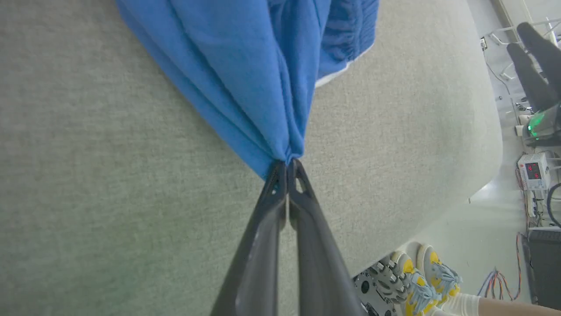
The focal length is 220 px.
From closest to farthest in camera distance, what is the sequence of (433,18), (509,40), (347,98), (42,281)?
(42,281)
(347,98)
(433,18)
(509,40)

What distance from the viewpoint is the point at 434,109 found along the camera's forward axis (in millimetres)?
256

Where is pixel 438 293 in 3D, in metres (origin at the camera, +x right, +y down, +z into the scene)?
(0.485, 0.436, 0.625)

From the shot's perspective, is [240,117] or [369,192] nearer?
[240,117]

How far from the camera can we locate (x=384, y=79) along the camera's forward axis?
20.4 cm

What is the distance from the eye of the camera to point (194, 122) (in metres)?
0.111

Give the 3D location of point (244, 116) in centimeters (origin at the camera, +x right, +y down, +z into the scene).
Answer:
(-1.6, -1.6, 10.3)

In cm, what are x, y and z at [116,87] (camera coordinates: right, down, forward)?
(-7.2, -2.8, 9.5)

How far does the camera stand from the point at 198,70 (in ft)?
0.321

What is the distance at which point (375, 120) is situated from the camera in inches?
7.56

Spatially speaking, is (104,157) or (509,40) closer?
(104,157)

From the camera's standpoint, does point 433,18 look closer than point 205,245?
No

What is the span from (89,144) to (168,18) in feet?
0.209

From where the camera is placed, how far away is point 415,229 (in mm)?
222

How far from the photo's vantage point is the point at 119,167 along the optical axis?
0.308 ft

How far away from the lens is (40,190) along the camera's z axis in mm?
80

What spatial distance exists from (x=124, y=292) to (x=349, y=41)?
0.187 meters

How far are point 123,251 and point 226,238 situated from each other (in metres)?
0.048

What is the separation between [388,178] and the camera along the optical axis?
198 mm

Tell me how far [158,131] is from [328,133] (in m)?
0.111

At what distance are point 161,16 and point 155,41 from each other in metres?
0.011

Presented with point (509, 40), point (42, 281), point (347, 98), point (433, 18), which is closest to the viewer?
point (42, 281)
